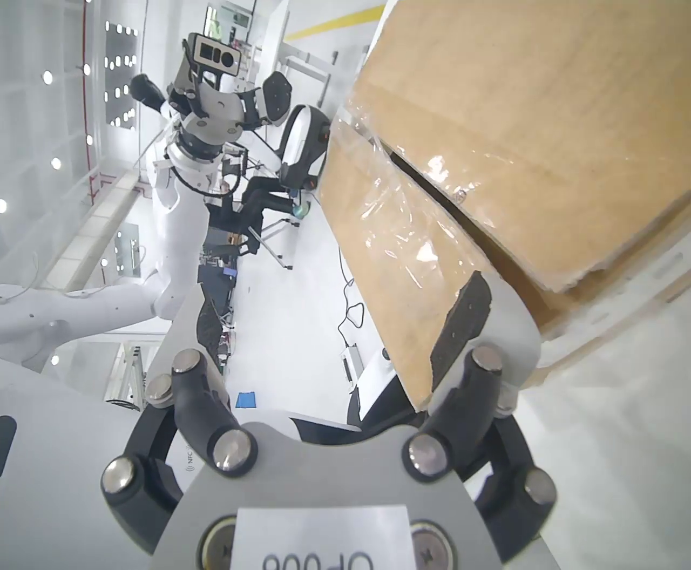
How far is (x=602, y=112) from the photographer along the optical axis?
9.0 centimetres

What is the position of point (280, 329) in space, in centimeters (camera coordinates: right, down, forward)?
(-60.7, 60.0, 273.9)

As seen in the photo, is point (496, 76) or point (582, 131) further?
point (496, 76)

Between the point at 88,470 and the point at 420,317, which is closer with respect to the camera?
the point at 420,317

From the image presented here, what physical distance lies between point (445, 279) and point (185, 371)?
0.463 ft

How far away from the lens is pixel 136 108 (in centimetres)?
513.2

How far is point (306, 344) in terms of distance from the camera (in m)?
2.186

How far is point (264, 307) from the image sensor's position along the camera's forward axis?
10.790 feet

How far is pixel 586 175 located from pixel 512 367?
3.21 inches

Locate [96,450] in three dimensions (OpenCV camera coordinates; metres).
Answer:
(-0.319, 0.238, 0.312)

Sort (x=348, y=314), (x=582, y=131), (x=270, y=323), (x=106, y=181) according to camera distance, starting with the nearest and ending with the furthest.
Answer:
(x=582, y=131) < (x=348, y=314) < (x=270, y=323) < (x=106, y=181)

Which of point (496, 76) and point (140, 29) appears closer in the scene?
point (496, 76)

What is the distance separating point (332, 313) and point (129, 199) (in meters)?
6.266

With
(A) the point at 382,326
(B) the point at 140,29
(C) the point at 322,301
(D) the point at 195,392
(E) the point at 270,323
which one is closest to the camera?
(D) the point at 195,392

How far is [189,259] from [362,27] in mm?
2175

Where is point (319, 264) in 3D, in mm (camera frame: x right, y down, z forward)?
(-155, -70, 2177)

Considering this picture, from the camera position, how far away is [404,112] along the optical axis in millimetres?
201

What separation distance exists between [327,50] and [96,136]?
593.2cm

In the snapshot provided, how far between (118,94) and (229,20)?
273.4 centimetres

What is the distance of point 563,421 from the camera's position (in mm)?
220

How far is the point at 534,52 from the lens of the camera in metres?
0.114

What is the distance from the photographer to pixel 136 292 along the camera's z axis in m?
0.518

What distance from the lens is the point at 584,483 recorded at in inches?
7.69
